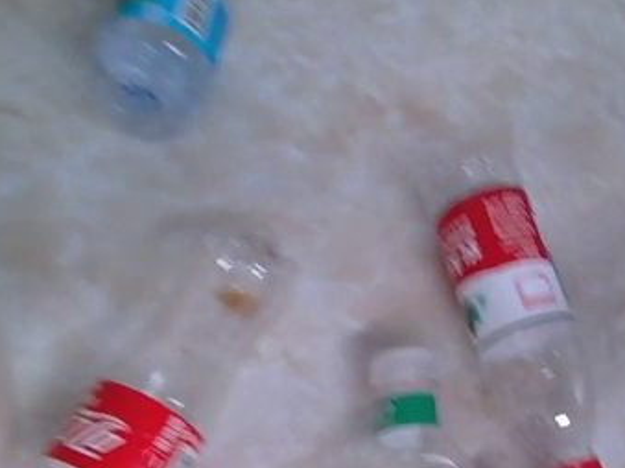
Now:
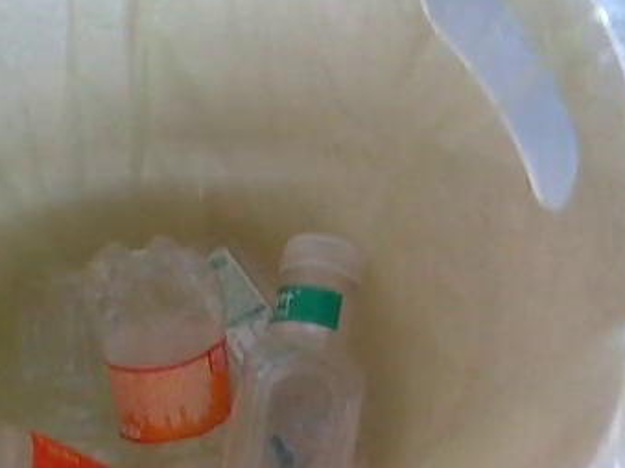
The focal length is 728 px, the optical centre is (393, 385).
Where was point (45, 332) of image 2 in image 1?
out of view
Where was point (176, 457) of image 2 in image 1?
out of view
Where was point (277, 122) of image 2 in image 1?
out of view
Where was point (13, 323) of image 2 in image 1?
out of view
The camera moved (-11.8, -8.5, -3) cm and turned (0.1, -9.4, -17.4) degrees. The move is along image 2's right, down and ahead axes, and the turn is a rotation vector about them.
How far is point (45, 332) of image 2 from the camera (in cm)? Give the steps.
In image 1: out of view, so can't triangulate
Depth by eye ≈ 37.4 cm
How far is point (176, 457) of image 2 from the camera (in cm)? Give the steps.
In image 1: out of view, so can't triangulate
Depth by eye ≈ 35.5 cm
